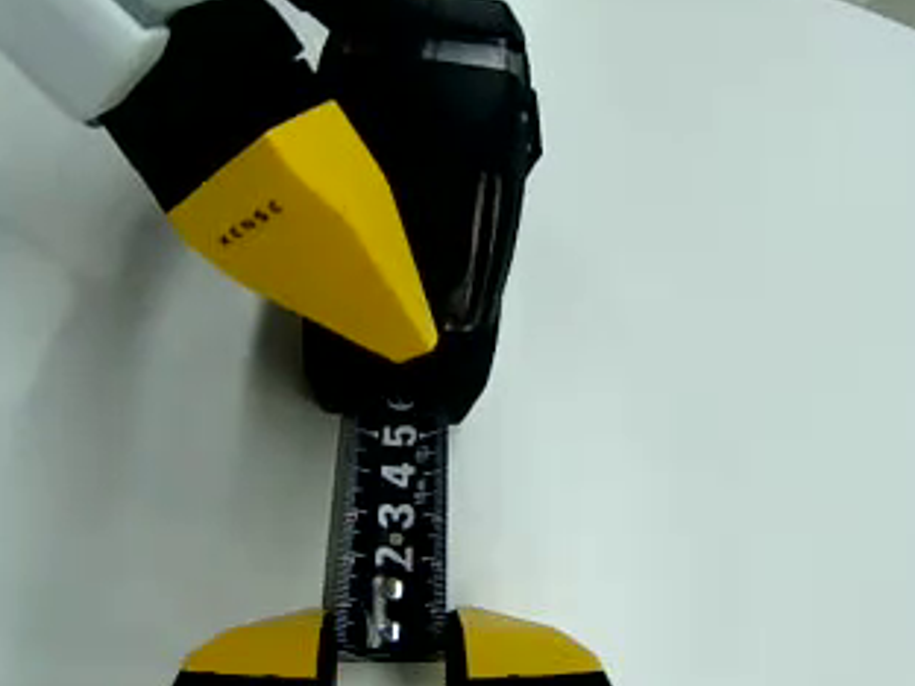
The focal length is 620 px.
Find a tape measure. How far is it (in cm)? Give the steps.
Location: (385, 570)
Opposite edges: (332, 530), (444, 530)
Apparent size = 444 - 332 = 112 px
Physical size: about 2.3 cm
Distance = focal length * physical size / apparent size = 620 * 2.3 / 112 = 12.7 cm
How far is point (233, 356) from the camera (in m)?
0.17
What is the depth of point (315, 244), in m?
0.10
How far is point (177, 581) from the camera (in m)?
0.13
